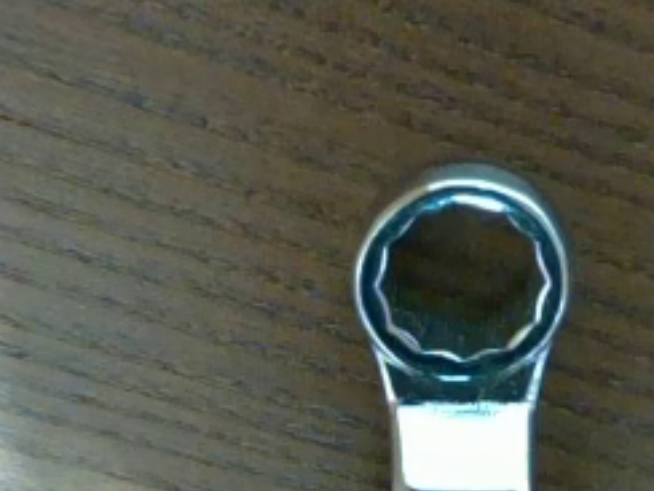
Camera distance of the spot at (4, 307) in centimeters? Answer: 8.9 cm
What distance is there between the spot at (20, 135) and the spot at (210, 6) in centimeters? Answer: 2.1 cm
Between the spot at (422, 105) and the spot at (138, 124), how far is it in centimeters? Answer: 2.6 cm
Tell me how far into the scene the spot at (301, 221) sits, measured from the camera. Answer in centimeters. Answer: 8.4 cm
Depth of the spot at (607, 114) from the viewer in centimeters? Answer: 7.7 cm
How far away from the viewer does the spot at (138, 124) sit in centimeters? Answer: 8.4 cm
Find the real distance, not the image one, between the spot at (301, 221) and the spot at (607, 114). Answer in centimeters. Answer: 3.0 cm
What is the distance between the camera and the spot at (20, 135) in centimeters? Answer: 8.5 cm
